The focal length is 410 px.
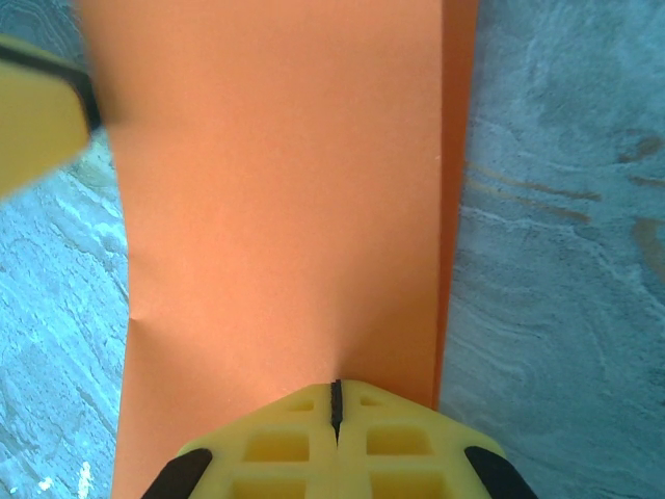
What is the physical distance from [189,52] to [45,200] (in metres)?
0.089

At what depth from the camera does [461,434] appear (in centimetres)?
6.7

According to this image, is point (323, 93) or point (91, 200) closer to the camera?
point (323, 93)

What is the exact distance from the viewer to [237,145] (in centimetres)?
9.0

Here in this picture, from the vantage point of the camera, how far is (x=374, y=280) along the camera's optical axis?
81 millimetres

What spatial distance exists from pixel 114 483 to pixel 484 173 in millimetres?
177

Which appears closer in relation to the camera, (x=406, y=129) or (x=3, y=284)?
(x=406, y=129)

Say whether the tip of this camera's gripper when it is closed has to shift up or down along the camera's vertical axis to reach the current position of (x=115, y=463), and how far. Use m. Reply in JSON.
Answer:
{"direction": "down", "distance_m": 0.046}

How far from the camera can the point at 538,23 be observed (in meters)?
0.062

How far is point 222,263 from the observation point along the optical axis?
0.101 meters

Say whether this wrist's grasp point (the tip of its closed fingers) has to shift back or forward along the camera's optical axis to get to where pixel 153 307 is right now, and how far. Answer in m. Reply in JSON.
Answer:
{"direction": "forward", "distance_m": 0.027}

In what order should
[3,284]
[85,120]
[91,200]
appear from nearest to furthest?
[85,120]
[91,200]
[3,284]

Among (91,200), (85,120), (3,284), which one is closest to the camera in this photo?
(85,120)

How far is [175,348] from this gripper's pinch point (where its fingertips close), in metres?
0.054

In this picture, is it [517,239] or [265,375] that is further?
[265,375]

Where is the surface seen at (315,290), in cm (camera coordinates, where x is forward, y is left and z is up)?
(8.9, 0.4, -0.9)

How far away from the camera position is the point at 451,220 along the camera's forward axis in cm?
7.4

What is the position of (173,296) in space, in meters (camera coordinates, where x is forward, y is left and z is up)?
(0.114, 0.045, -0.013)

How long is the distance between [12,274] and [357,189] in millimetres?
161

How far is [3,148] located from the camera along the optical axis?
3.03 inches

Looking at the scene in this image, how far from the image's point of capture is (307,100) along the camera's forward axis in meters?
0.079

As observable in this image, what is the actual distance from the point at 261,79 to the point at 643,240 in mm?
74

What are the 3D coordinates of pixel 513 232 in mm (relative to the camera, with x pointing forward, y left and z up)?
(70, -31, 3)

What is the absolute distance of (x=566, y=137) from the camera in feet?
0.207

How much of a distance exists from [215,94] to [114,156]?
4.5 cm

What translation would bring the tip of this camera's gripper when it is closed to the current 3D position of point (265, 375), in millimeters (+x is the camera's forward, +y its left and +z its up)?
(9, 18, 4)

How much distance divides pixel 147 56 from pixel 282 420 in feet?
0.291
